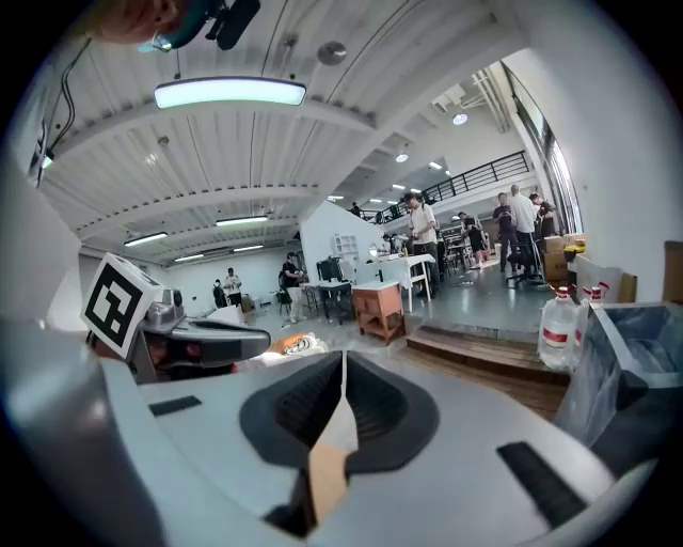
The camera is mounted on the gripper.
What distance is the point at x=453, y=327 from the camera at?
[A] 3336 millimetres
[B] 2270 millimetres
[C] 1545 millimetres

[C]

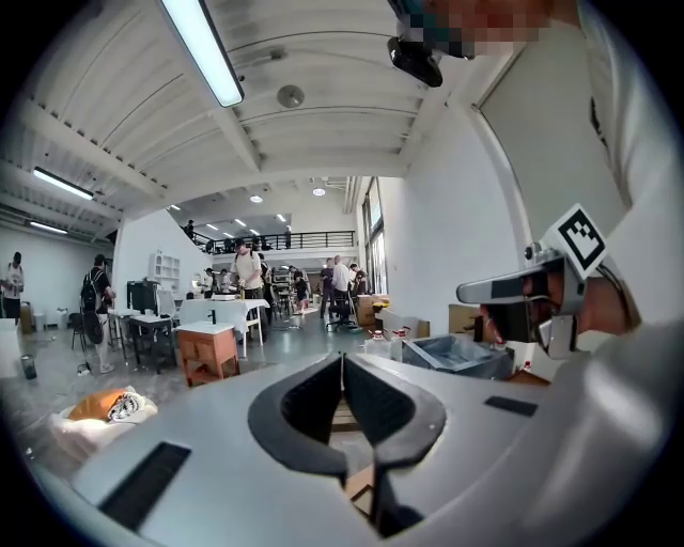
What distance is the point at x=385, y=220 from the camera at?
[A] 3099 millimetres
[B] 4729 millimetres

[A]

